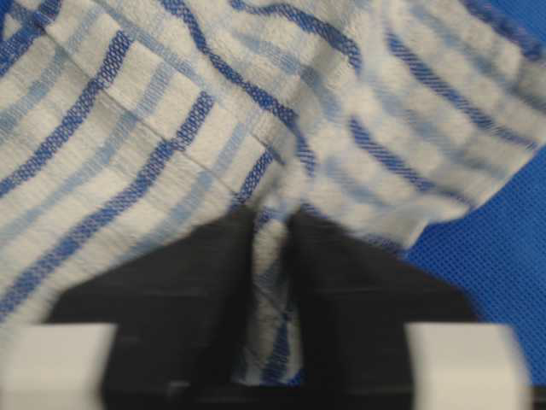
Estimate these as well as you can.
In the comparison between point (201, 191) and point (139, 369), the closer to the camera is point (139, 369).
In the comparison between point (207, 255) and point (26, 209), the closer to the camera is point (207, 255).
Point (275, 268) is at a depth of 13 cm.
